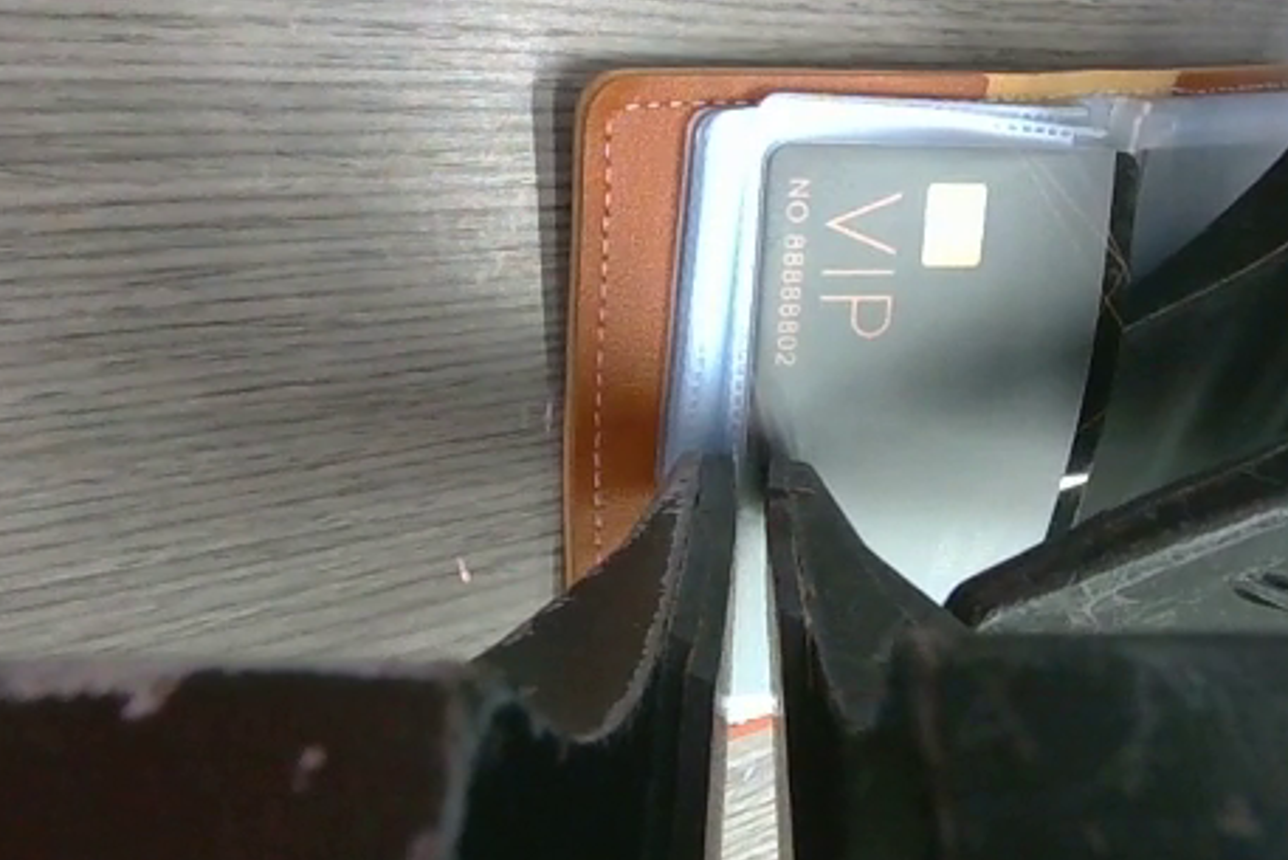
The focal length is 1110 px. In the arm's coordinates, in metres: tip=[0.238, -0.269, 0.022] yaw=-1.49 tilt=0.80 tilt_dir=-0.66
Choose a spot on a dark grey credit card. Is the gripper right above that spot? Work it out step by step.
Dark grey credit card: pixel (939, 283)
Spot straight below the gripper: (703, 457)
Gap right in the image: about 0.028 m
Gap up in the image: about 0.025 m
Image right, in the arm's axes = (cos(yaw), sin(yaw)) = (cos(-1.49), sin(-1.49)) = (0.081, -0.997)
Image up, in the arm's axes = (-sin(yaw), cos(yaw)) = (0.997, 0.081)
Move = gap right * image right + gap up * image up = 0.028 * (0.081, -0.997) + 0.025 * (0.997, 0.081) = (0.027, -0.026) m
Goal = tip + move = (0.238, -0.269) + (0.027, -0.026) = (0.265, -0.295) m
Length of the move = sqrt(0.027^2 + (-0.026)^2) = 0.037 m
Lined up (within 0.02 m)? 0.037 >= 0.02, so no
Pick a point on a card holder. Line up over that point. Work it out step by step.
Card holder: pixel (638, 114)
Spot straight below the gripper: (703, 457)
Gap right in the image: about -0.012 m
Gap up in the image: about 0.049 m
Image right, in the arm's axes = (cos(yaw), sin(yaw)) = (cos(-1.49), sin(-1.49)) = (0.081, -0.997)
Image up, in the arm's axes = (-sin(yaw), cos(yaw)) = (0.997, 0.081)
Move = gap right * image right + gap up * image up = -0.012 * (0.081, -0.997) + 0.049 * (0.997, 0.081) = (0.048, 0.016) m
Goal = tip + move = (0.238, -0.269) + (0.048, 0.016) = (0.286, -0.253) m
Length of the move = sqrt(0.048^2 + 0.016^2) = 0.051 m
Lined up before the move (within 0.02 m)? 0.051 >= 0.02, so no
